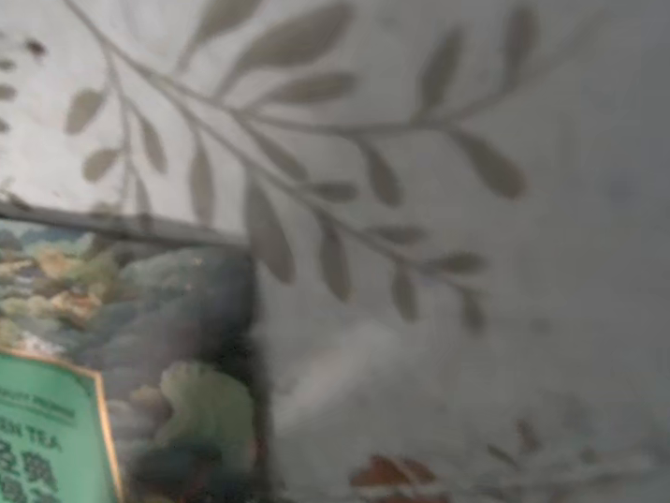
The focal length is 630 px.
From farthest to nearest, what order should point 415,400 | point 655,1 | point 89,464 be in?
point 89,464
point 415,400
point 655,1

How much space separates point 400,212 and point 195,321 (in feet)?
0.097

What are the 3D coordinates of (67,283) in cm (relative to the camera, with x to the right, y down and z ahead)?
(-3.8, 0.4, 8.3)

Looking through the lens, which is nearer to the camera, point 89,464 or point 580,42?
point 580,42

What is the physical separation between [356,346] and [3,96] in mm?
53

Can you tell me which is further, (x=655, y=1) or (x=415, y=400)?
(x=415, y=400)

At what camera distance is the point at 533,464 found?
0.076m

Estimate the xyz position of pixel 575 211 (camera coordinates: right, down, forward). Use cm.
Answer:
(2.0, -0.3, 6.3)

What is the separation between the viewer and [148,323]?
0.082 m

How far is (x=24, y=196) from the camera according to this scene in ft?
0.263

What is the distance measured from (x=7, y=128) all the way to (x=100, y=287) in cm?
2.3

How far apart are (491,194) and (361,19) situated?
20 mm

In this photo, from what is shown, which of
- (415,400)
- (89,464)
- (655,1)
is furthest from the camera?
(89,464)

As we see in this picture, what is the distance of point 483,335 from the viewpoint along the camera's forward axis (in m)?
0.071

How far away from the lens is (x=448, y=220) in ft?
0.218

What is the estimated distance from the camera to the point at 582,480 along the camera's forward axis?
7.5cm

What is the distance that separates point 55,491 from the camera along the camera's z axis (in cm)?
10.5

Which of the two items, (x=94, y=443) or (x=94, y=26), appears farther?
(x=94, y=443)

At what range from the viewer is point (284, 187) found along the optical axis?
0.227ft

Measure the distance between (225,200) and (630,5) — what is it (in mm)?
40

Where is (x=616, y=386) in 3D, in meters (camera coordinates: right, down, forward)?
(0.026, 0.012, 0.069)

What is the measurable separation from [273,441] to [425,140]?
0.043 m

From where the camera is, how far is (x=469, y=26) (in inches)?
2.31
